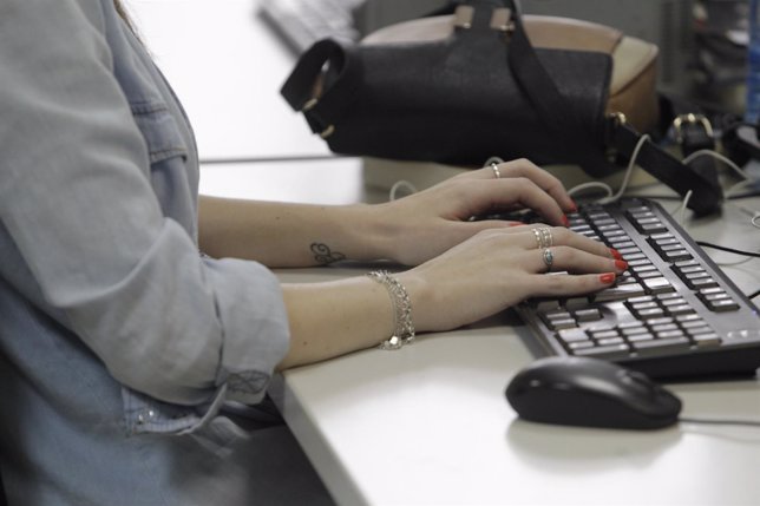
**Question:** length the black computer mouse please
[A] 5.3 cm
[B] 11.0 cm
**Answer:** B

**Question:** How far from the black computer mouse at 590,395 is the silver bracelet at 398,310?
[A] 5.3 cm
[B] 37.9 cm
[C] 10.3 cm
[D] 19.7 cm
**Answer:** D

